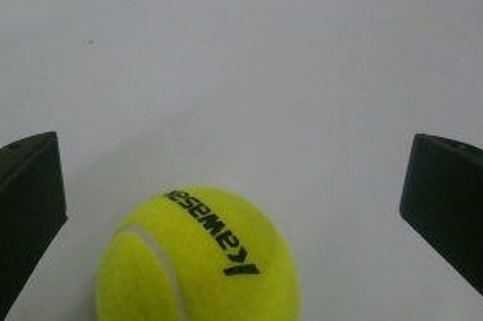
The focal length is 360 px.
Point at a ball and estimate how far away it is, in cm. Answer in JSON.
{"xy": [199, 270], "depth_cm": 9.7}
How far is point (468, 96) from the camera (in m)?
0.26
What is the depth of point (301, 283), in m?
0.17
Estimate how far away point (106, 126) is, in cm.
17.7
